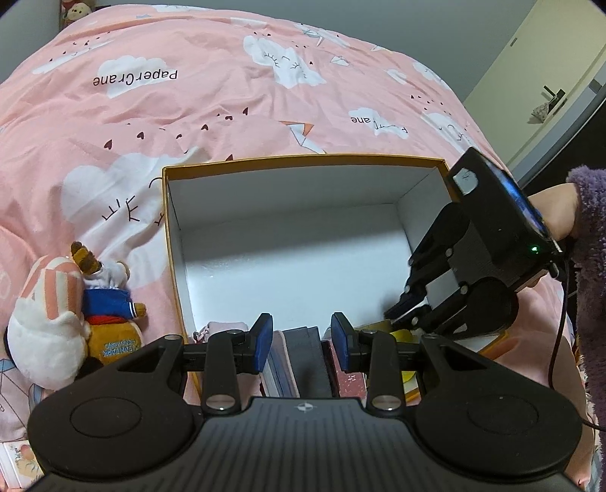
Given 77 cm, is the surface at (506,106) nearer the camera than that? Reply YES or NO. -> NO
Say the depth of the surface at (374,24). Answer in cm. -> ~148.3 cm
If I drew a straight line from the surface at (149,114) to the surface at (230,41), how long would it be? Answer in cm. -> ~31.4 cm
